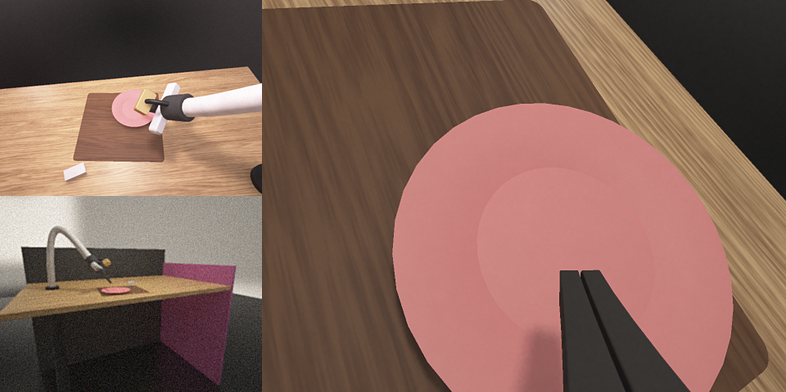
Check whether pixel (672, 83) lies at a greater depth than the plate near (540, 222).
yes
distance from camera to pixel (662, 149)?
248 millimeters
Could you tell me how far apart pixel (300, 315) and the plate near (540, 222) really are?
115 millimeters
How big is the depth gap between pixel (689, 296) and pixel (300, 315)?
41 millimeters
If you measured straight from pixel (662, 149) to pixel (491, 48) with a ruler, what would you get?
140 millimeters
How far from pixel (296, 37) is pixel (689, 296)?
264 millimeters
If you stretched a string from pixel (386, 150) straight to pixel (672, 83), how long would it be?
228 millimeters
